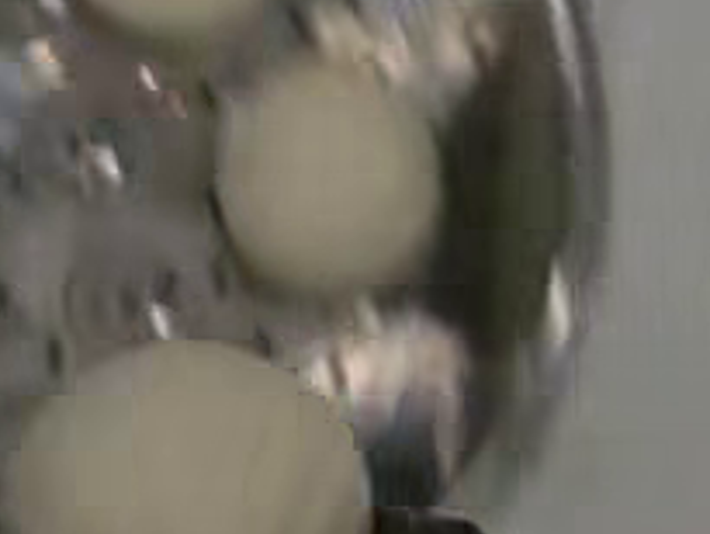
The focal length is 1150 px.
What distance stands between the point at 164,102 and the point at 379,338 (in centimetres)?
10.4

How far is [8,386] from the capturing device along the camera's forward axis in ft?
1.087

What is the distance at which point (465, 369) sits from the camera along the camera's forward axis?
0.367m

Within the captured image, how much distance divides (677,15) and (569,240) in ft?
1.121

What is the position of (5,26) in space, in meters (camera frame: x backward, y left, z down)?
(-0.339, 0.107, -0.074)

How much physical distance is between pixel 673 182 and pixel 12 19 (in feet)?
1.259

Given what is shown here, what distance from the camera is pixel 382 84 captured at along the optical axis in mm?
372

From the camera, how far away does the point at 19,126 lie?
33.9 cm

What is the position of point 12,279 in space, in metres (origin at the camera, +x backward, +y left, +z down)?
(-0.334, 0.104, 0.004)

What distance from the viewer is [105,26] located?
35.8 cm

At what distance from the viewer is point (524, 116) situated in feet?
1.259

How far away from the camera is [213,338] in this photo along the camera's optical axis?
1.213ft

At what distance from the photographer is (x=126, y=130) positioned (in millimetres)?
359

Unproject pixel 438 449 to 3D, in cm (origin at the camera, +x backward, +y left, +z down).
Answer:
(-35.2, -2.3, 5.4)

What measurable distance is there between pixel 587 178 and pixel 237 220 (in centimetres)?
10.7

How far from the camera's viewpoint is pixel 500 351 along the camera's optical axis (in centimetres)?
36.1
